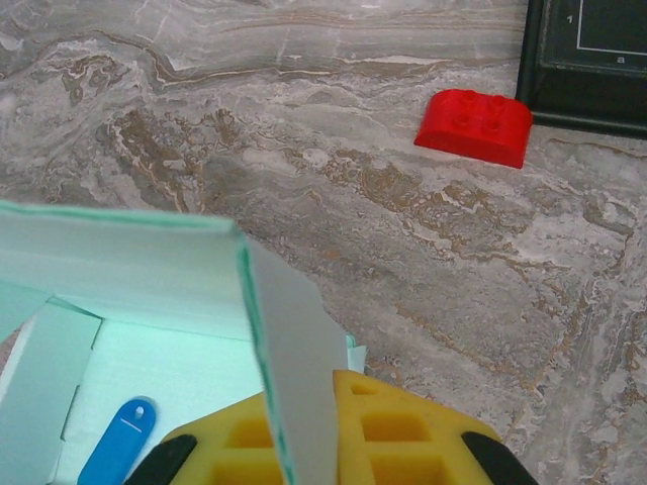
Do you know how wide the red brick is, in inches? Approx. 1.4 inches
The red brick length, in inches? Approx. 2.3 inches
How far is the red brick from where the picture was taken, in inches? Approx. 8.6 inches
